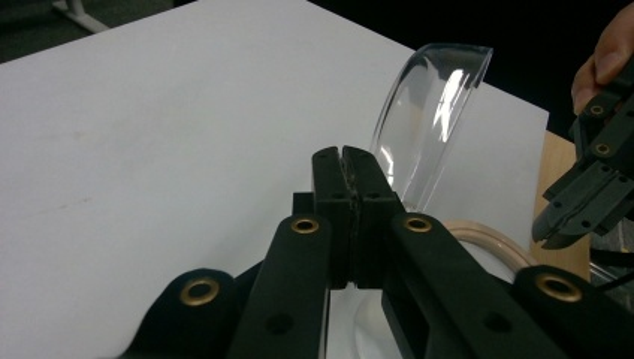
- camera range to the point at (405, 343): 71 mm.
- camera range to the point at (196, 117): 315 mm.
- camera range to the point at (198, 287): 60 mm.
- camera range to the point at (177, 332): 50 mm.
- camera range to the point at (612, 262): 1063 mm.
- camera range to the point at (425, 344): 65 mm.
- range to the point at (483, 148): 385 mm.
